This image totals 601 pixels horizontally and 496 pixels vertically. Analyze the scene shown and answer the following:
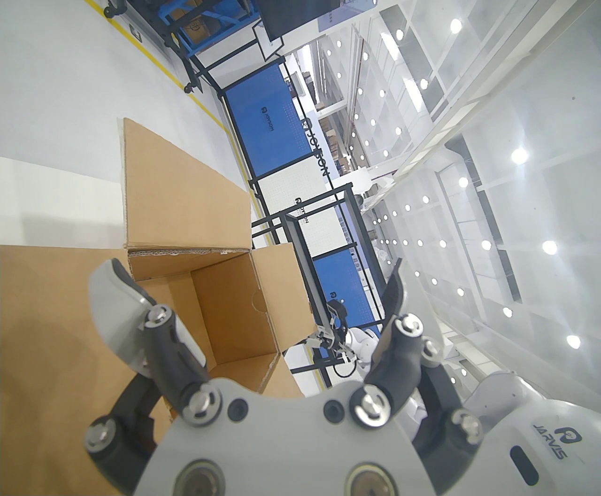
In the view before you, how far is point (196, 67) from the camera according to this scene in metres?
2.650

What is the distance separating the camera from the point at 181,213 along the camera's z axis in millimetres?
249

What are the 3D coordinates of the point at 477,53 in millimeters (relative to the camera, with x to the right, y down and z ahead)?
(2738, -2848, 2891)

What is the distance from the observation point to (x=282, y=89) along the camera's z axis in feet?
10.051

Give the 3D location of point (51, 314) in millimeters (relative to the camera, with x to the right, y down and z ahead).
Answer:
(-175, 46, 154)

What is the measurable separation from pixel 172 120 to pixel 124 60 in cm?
48.6

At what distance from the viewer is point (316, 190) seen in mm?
3080

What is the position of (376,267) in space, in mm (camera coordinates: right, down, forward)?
(406, 70, 1015)

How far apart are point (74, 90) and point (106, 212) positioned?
49.17 inches

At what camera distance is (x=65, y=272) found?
0.570 feet

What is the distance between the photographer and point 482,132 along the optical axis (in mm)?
3710

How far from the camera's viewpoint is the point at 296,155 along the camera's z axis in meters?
3.099

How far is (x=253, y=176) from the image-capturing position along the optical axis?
324.5 cm

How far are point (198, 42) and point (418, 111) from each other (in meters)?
3.798

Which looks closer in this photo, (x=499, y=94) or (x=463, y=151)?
(x=499, y=94)

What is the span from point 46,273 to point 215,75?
3821 millimetres

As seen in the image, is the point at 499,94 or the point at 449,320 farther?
the point at 449,320

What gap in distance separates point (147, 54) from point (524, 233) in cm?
564.5

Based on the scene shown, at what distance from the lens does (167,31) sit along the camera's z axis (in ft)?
6.434

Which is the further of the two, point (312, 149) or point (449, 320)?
point (449, 320)

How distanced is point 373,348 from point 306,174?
2781 mm

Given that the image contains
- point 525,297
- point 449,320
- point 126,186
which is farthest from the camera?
point 449,320

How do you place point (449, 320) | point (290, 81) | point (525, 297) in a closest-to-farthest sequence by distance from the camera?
1. point (290, 81)
2. point (525, 297)
3. point (449, 320)
